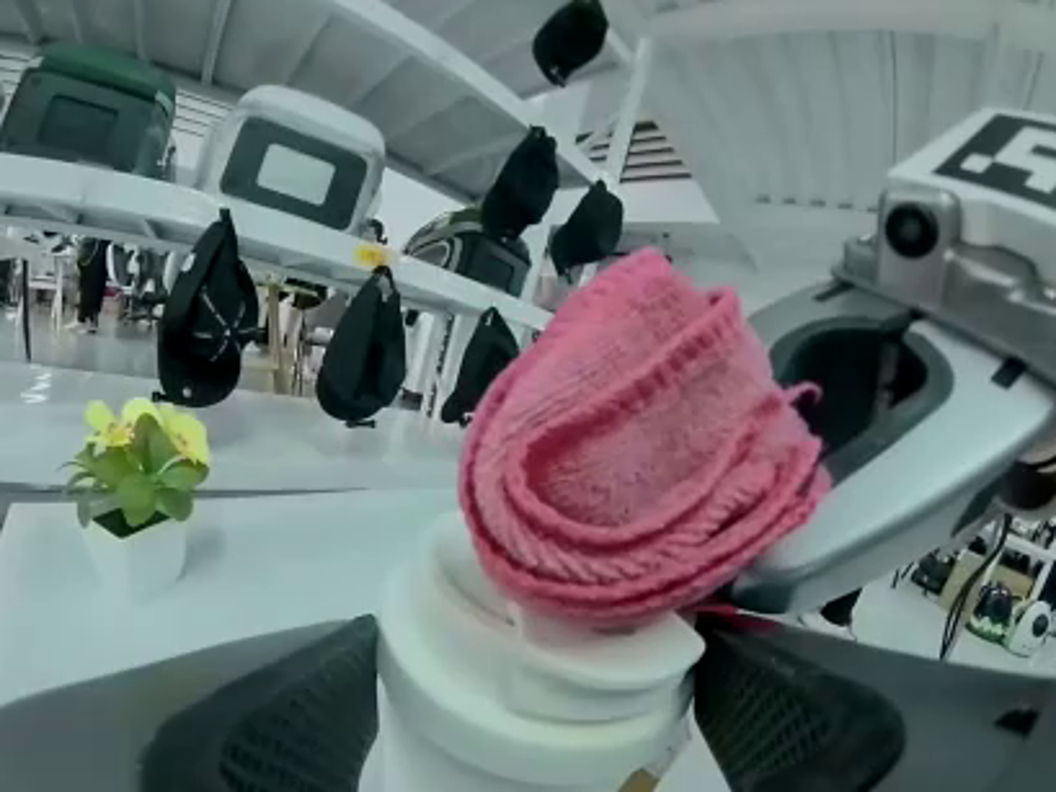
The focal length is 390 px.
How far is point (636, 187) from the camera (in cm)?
369.4
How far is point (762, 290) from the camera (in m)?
3.79
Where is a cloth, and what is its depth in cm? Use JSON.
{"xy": [631, 445], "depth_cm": 6.1}
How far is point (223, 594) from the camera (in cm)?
26.4
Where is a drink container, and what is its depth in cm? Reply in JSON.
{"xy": [476, 790], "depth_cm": 6.9}
